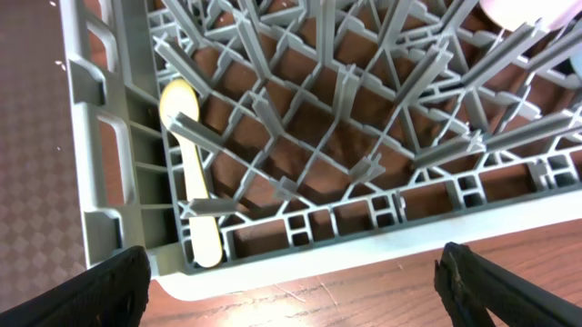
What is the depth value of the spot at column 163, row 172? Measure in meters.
~0.245 meters
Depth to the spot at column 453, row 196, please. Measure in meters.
~0.225 meters
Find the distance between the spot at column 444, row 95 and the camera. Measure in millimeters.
~232 millimeters
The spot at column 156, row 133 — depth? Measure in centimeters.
~24.7 centimeters
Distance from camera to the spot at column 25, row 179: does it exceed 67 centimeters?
nope
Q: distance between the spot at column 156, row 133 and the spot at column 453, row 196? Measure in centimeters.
~24.3 centimeters
